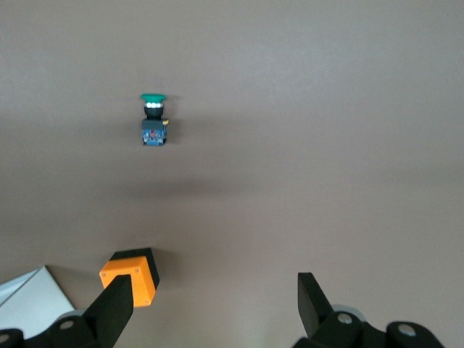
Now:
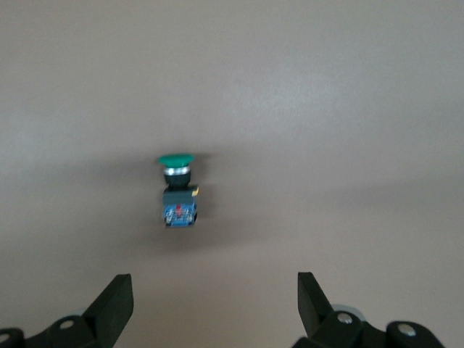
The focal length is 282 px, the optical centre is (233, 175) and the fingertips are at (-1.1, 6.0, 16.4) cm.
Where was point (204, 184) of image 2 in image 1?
[173, 118]
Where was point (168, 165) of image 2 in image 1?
[147, 100]
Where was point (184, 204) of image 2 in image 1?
[157, 129]
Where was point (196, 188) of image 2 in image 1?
[167, 120]
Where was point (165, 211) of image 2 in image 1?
[143, 133]
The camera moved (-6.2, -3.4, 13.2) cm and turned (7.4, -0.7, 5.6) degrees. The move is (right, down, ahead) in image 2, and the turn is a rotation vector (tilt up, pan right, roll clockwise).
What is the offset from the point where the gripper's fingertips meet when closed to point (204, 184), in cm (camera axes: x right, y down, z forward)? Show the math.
Same point in image 1: (173, 118)
Lens distortion: small
With the camera's turn undone = (173, 118) rotated by (-7.4, 0.7, -5.6) degrees = (174, 161)
Parallax in x = 174 - 204 = -30 px
Pixels from centre = 174 - 233 = -59 px
Depth = (focal length * move right - pixels from centre * move ahead) / parallax = (282 * (-6.2) - (-59) * 13.2) / (-30) = (-1748.4 - (-778.8)) / (-30) = -969.6 / (-30) = 32.3 cm
Right of the camera = (x - centre x) * depth / focal length = (204 - 233) * 32.3 / 282 = -3.3 cm
Down from the camera = (y - centre y) * depth / focal length = (184 - 175) * 32.3 / 282 = 1.0 cm
From the fingertips = (right, down, depth) - fingertips = (-3.3, 1.0, 32.3) - (-1.1, 6.0, 16.4) = (-2.2, -5.0, 15.9) cm
If I closed now, would that point be between the fingertips? no
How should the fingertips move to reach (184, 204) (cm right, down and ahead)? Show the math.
Same point in image 1: (157, 129)
Lens distortion: small
With the camera's turn undone = (157, 129) rotated by (-7.4, 0.7, -5.6) degrees = (159, 173)
Parallax in y = 173 - 204 = -31 px
Pixels from centre = 173 - 175 = -2 px
Depth = (focal length * move down - pixels from centre * move ahead) / parallax = (282 * (-3.4) - (-2) * 13.2) / (-31) = (-958.8 - (-26.4)) / (-31) = -932.4 / (-31) = 30.1 cm
Right of the camera = (x - centre x) * depth / focal length = (184 - 233) * 30.1 / 282 = -5.2 cm
Down from the camera = (y - centre y) * depth / focal length = (204 - 175) * 30.1 / 282 = 3.1 cm
From the fingertips = (right, down, depth) - fingertips = (-5.2, 3.1, 30.1) - (-1.1, 6.0, 16.4) = (-4.1, -2.9, 13.7) cm
If I closed now, would that point be between the fingertips? no
